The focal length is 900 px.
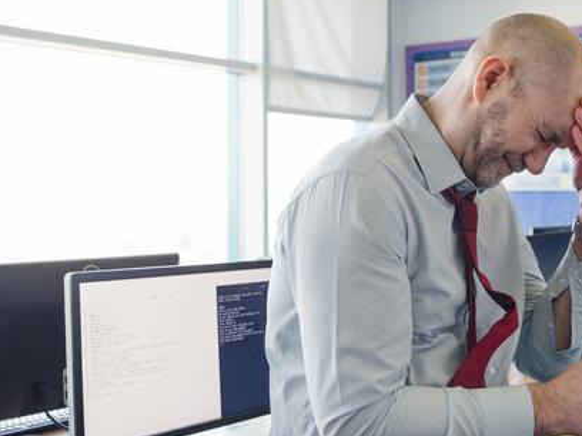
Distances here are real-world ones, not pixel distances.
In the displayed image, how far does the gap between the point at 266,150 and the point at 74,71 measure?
1266 millimetres

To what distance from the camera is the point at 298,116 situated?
5.58 meters

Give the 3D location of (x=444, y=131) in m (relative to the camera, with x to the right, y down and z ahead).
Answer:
(0.24, -0.14, 1.47)

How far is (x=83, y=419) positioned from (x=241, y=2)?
3.98 m

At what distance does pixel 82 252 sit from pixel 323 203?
322 centimetres

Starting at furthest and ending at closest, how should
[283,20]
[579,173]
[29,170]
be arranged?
[283,20] → [29,170] → [579,173]

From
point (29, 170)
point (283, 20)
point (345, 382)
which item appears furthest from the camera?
point (283, 20)

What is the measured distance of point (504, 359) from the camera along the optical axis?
1560mm

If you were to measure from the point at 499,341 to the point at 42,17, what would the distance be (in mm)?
3197

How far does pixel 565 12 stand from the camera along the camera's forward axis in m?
5.53

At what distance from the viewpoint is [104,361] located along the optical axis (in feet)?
5.29

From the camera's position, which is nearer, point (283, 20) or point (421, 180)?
point (421, 180)

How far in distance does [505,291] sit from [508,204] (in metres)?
0.19

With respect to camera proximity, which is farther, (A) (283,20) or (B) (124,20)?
(A) (283,20)

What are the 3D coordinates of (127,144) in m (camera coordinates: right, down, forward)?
(-0.83, -0.37, 4.56)

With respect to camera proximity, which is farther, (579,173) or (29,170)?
(29,170)

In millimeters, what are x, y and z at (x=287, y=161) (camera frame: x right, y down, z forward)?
(-23, -343, 5512)

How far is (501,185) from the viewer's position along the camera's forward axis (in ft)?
5.56

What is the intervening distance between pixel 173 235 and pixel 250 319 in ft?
9.89

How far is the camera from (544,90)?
139 centimetres

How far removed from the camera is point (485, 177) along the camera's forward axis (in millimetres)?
1477

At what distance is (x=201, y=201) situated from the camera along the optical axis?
5.06 metres

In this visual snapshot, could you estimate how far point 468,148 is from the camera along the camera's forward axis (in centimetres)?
145
